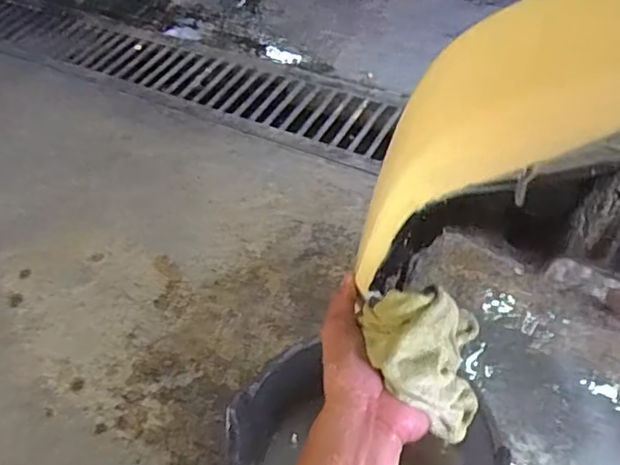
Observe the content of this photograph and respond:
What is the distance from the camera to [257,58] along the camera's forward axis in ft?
5.480

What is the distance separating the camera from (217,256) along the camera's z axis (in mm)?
1162

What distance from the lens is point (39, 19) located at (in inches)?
78.77

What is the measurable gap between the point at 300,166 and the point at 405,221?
98.5 centimetres

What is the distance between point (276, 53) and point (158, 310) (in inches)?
35.97

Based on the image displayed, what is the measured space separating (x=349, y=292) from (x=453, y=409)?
4.72 inches

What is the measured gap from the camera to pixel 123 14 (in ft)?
6.237

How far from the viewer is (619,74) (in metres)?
0.265

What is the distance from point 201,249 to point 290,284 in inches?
8.05

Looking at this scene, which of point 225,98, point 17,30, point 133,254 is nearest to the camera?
point 133,254

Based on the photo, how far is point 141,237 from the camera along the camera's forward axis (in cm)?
119.7

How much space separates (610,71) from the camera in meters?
0.269

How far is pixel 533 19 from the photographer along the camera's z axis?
0.949ft

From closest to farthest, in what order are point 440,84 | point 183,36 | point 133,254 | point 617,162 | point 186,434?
point 617,162, point 440,84, point 186,434, point 133,254, point 183,36

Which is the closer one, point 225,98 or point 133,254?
point 133,254

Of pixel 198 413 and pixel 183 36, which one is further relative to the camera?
pixel 183 36

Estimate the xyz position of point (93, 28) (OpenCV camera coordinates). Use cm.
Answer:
(-69.9, -66.1, 184.9)

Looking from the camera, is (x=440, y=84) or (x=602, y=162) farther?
(x=440, y=84)

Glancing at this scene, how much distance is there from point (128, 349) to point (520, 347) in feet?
2.274

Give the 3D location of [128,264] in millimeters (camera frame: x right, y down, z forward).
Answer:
(-369, 65, 1165)

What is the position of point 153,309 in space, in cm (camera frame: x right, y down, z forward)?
(-29.4, 14.5, 107.7)

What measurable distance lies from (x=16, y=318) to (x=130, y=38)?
1.039 meters

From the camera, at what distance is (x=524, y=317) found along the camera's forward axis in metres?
1.006
